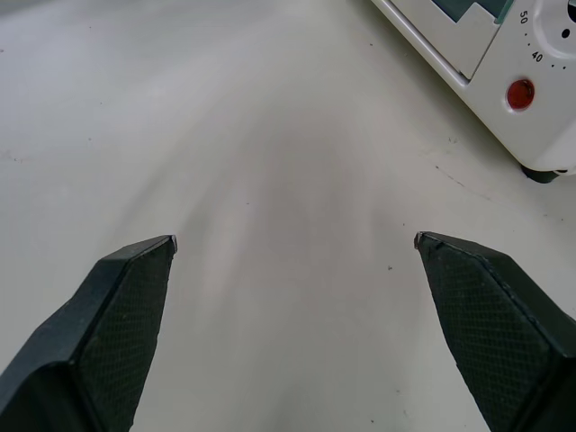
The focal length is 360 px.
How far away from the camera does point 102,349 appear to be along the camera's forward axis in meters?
0.061

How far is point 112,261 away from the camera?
0.239 ft

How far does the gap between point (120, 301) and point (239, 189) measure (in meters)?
0.097

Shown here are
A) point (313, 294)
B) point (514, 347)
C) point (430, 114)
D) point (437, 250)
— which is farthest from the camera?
point (430, 114)

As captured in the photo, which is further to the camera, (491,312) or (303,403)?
(303,403)

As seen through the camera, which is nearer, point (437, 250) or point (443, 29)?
point (437, 250)

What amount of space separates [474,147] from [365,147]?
5.5 cm

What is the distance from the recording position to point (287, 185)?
0.527ft

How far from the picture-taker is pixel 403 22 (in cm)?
18.4

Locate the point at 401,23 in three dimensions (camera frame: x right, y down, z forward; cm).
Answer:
(6.2, -10.1, 18.5)

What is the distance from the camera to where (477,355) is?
2.86 inches

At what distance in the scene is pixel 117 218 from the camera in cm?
15.0

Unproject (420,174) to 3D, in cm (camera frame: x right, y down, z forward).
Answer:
(6.5, -2.0, 16.6)

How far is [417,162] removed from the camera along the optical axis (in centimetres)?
17.0

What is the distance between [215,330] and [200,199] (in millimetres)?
58

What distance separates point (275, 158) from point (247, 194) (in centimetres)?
2.4

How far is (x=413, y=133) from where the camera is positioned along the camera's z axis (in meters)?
0.180

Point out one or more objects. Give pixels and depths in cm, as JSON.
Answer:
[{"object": "red lamp", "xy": [521, 93], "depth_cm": 14.1}]
